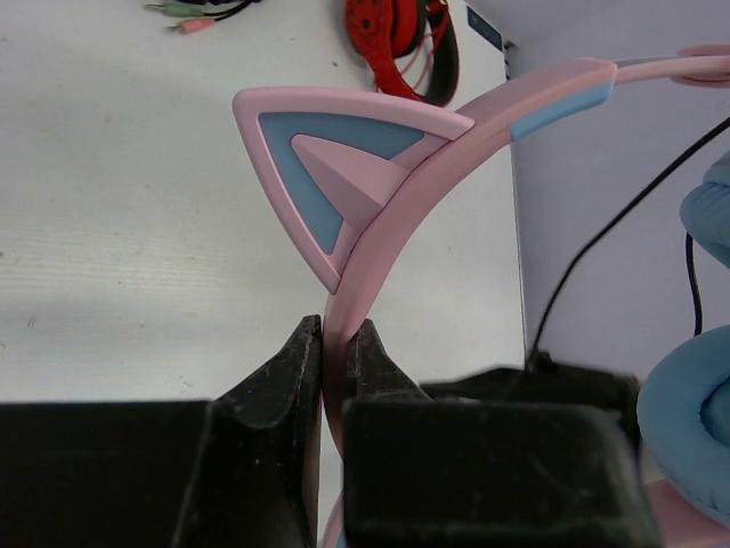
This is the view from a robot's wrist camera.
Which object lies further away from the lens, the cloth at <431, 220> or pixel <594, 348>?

not found

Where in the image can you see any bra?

not in this picture

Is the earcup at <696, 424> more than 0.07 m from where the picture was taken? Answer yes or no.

yes

